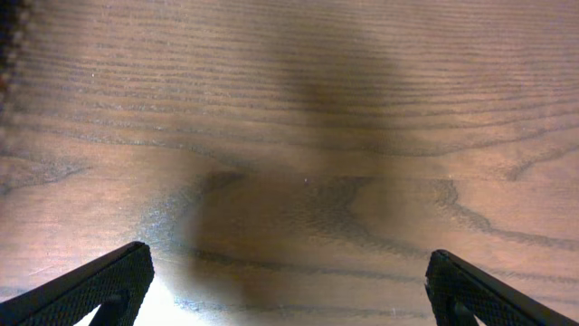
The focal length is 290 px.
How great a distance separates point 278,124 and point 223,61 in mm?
52

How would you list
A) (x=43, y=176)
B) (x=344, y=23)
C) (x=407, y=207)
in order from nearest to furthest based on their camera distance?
(x=43, y=176), (x=407, y=207), (x=344, y=23)

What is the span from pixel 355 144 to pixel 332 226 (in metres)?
0.052

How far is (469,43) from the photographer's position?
0.215 metres

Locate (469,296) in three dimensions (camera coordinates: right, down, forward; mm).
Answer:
(46, 34, 74)

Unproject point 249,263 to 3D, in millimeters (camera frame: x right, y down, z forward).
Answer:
(-20, 54, 157)

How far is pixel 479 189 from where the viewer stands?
19.0 cm

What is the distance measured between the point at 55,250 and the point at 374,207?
17.0cm

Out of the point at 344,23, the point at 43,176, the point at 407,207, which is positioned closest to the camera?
the point at 43,176

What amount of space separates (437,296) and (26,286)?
0.583 ft

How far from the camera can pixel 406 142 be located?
0.619ft

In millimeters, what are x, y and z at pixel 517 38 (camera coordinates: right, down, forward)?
(178, -95, 224)

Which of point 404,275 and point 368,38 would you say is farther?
point 368,38

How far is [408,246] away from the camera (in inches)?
6.84

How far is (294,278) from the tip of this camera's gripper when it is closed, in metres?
0.071

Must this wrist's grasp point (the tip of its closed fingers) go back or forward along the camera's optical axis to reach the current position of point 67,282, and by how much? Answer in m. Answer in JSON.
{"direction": "back", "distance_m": 0.031}

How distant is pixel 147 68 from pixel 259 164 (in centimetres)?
8.6

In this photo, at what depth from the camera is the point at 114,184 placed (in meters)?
0.154

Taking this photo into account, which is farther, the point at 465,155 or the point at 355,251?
the point at 465,155

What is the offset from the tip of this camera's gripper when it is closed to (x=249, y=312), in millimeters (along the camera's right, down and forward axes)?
(-19, 44, 57)

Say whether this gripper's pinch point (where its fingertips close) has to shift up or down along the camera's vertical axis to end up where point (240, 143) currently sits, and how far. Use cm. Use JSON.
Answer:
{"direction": "up", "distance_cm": 4.5}

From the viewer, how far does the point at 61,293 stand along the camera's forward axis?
0.060 meters

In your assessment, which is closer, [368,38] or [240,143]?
[240,143]

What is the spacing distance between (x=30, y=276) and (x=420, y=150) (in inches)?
8.80

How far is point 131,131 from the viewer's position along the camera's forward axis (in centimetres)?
16.1

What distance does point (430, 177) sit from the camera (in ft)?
0.610

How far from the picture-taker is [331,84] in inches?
7.41
